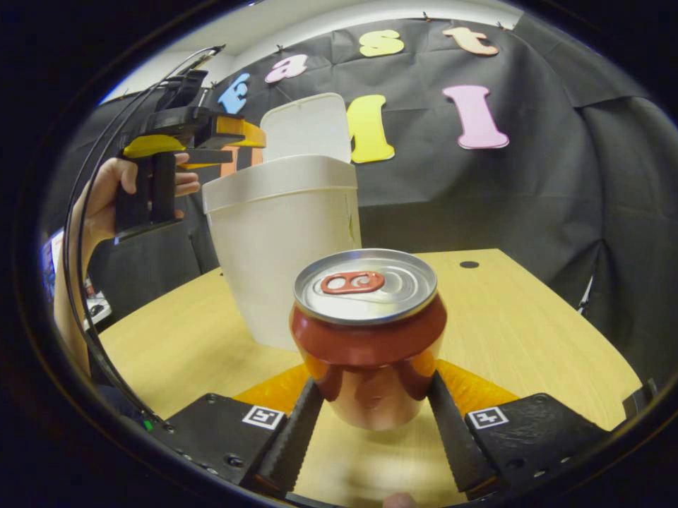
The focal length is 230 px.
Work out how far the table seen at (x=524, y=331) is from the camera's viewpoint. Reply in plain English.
The table seen at (x=524, y=331) lies at roughly 23.0 centimeters from the camera.

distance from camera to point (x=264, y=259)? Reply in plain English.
Along the camera's viewing axis, point (x=264, y=259) is 27.8 centimeters out.

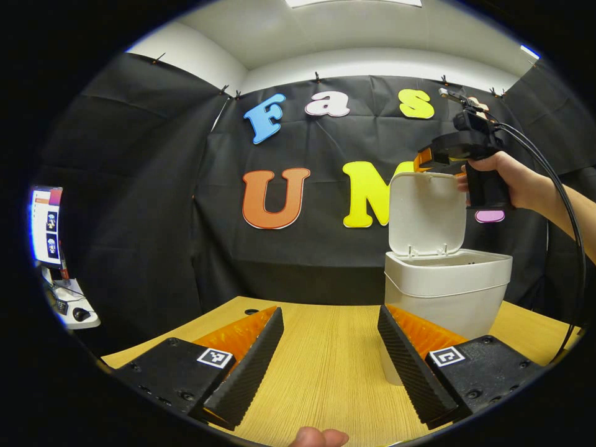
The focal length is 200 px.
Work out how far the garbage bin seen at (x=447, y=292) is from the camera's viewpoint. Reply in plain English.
The garbage bin seen at (x=447, y=292) lies at roughly 17.4 centimeters from the camera.

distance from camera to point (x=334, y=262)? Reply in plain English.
Along the camera's viewing axis, point (x=334, y=262) is 69.4 centimeters out.

